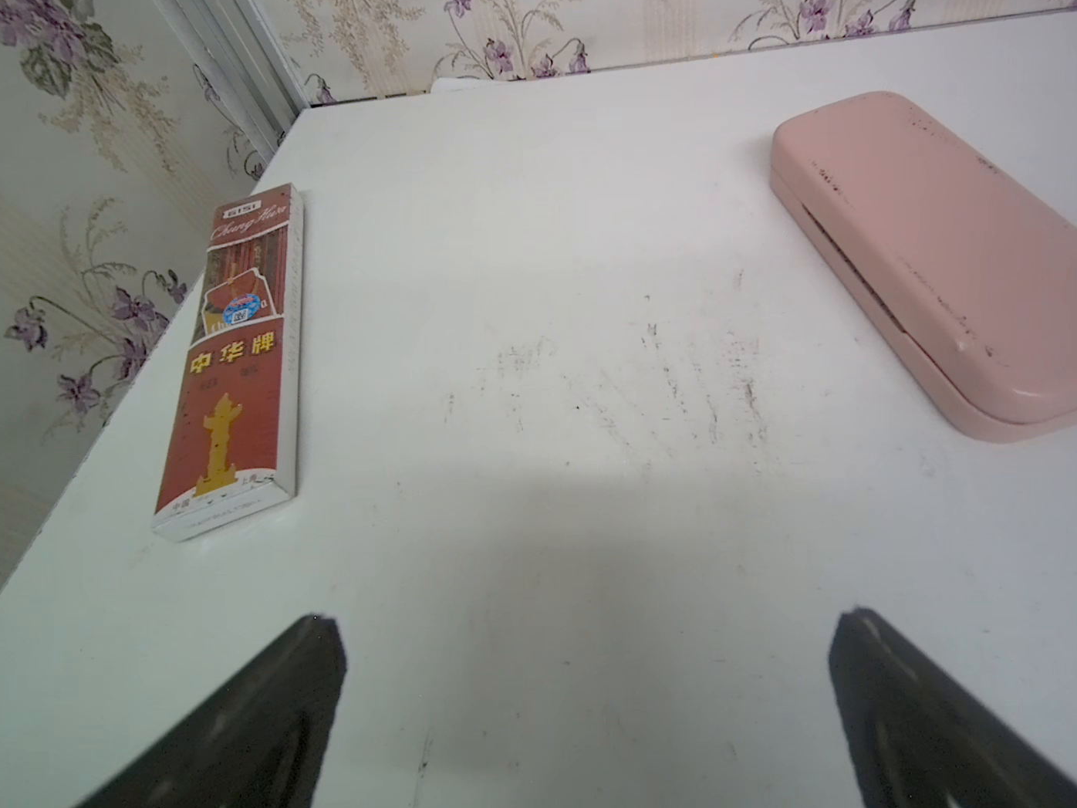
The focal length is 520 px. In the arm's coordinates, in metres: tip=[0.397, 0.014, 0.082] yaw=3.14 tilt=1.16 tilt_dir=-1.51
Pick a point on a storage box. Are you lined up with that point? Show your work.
Storage box: pixel (229, 461)
Spot straight below the gripper: (627, 697)
Error right in the image ≈ -0.152 m
Error up in the image ≈ 0.075 m
Image right, in the arm's axes = (cos(yaw), sin(yaw)) = (cos(3.14), sin(3.14)) = (-1.000, 0.002)
Image up, in the arm's axes = (-sin(yaw), cos(yaw)) = (-0.002, -1.000)
Move = error right × image right + error up × image up = -0.152 × (-1.000, 0.002) + 0.075 × (-0.002, -1.000) = (0.152, -0.075) m
New position = tip + move = (0.397, 0.014) + (0.152, -0.075) = (0.549, -0.061) m
Distance to move = √(0.152² + (-0.075)²) = 0.169 m
Lined up (within 0.02 m)? 0.169 ≥ 0.02, so no
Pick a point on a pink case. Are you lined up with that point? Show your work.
Pink case: pixel (1031, 333)
Spot straight below the gripper: (627, 697)
Error right in the image ≈ 0.140 m
Error up in the image ≈ 0.088 m
Image right, in the arm's axes = (cos(yaw), sin(yaw)) = (cos(3.14), sin(3.14)) = (-1.000, 0.002)
Image up, in the arm's axes = (-sin(yaw), cos(yaw)) = (-0.002, -1.000)
Move = error right × image right + error up × image up = 0.140 × (-1.000, 0.002) + 0.088 × (-0.002, -1.000) = (-0.140, -0.088) m
New position = tip + move = (0.397, 0.014) + (-0.140, -0.088) = (0.257, -0.074) m
Distance to move = √((-0.140)² + (-0.088)²) = 0.165 m
Lined up (within 0.02 m)? 0.165 ≥ 0.02, so no
